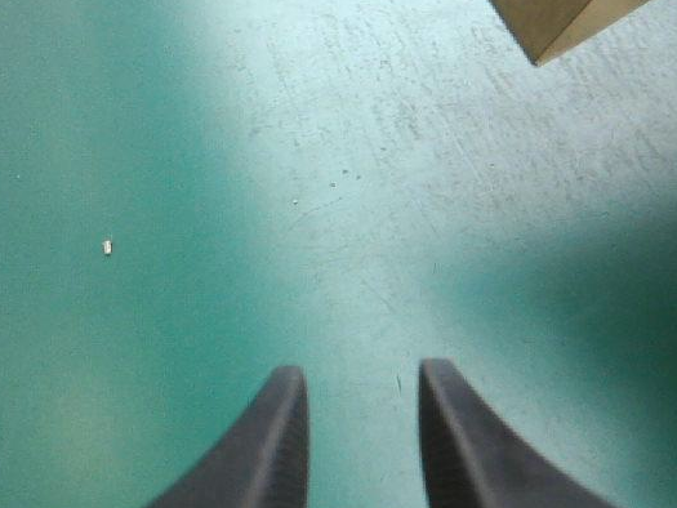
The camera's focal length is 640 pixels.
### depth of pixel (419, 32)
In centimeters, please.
48.0 cm

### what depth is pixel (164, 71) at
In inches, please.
19.5 in

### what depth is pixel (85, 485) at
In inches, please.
11.6 in

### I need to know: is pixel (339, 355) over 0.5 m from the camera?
no

